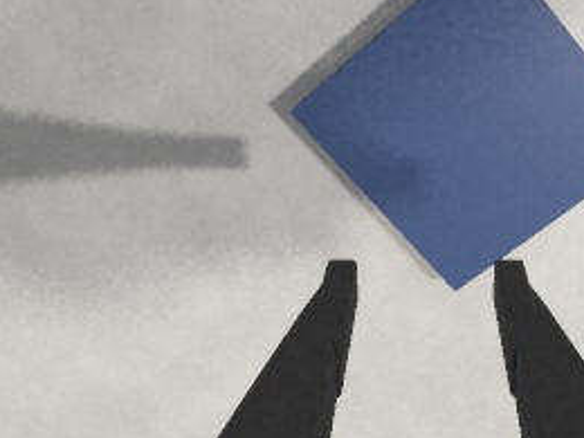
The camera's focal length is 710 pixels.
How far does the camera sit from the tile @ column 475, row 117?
about 19.7 cm
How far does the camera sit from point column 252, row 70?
about 21.6 cm
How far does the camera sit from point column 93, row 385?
about 27.6 cm
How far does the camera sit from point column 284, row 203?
about 23.1 cm
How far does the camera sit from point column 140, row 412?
about 27.7 cm
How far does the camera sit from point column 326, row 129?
about 20.8 cm
